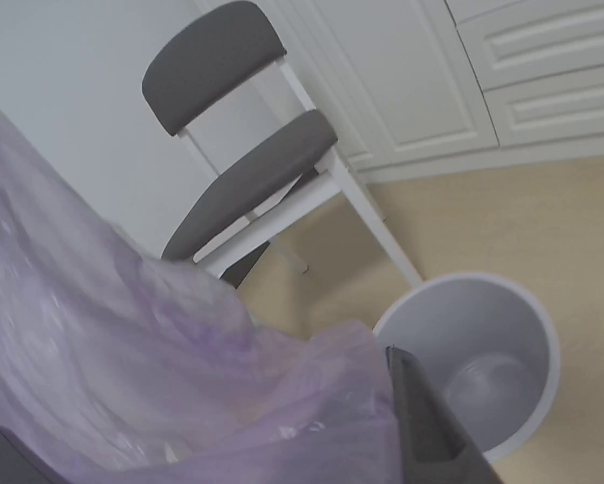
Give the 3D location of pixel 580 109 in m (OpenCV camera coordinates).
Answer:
(0.639, -0.305, 0.399)

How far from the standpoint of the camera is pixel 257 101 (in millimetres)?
1268

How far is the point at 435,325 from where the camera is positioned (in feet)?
1.250

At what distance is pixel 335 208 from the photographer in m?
1.186

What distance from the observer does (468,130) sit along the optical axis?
2.162 feet

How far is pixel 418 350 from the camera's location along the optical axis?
15.40 inches

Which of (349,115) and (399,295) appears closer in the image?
(399,295)

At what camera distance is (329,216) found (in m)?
1.169

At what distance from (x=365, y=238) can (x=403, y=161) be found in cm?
30.7

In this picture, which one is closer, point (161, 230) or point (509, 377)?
point (509, 377)

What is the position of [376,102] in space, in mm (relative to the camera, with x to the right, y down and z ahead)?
(215, -430, 781)

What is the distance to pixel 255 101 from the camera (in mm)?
1267

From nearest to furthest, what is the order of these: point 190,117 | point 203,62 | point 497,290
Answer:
point 497,290, point 203,62, point 190,117

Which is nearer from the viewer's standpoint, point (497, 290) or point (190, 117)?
point (497, 290)

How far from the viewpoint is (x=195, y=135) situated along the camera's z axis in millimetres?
1134

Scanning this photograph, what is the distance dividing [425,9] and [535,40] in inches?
10.49

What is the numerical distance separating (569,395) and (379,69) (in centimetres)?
86.9

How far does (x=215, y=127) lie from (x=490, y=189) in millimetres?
1111

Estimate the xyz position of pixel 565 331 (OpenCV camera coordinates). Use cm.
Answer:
(43.6, 17.5, 33.8)

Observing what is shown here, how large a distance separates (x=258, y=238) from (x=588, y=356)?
592 mm

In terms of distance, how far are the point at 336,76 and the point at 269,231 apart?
1.957 feet

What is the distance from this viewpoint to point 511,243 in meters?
0.524

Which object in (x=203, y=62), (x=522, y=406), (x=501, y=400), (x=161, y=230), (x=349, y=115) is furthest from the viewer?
(x=161, y=230)
